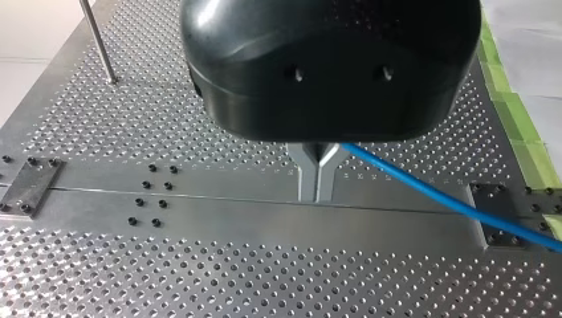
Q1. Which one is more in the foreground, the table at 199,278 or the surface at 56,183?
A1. table at 199,278

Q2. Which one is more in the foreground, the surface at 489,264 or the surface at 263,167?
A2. surface at 489,264

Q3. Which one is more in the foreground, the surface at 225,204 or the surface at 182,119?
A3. surface at 225,204

